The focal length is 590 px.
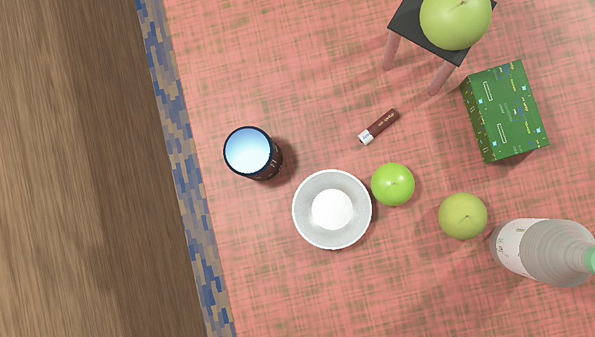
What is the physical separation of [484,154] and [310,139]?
0.822ft

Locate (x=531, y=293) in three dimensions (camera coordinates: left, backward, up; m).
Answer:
(-0.331, -0.840, -0.177)

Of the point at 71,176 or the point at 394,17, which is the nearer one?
the point at 394,17

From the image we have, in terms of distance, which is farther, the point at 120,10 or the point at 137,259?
the point at 120,10

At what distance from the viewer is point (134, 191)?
4.388ft

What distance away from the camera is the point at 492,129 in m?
0.798

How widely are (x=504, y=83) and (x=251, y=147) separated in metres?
0.351

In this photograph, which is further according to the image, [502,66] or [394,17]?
[502,66]

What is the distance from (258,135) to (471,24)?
0.971 feet

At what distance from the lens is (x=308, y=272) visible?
2.853ft

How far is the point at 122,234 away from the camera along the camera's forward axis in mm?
1209

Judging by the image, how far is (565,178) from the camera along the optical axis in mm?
848

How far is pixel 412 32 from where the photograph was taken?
2.247 ft

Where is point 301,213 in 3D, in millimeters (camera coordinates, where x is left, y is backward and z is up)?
(-6, -860, -64)

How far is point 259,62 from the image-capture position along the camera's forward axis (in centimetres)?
90.0

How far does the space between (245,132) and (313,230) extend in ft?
0.619

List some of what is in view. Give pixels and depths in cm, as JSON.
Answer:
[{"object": "box", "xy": [503, 111], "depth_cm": 79.9}, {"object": "can", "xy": [252, 154], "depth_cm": 76.6}, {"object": "battery", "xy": [378, 126], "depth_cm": 85.8}, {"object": "bowl", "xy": [332, 209], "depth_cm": 86.9}]

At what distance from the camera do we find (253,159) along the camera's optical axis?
765mm
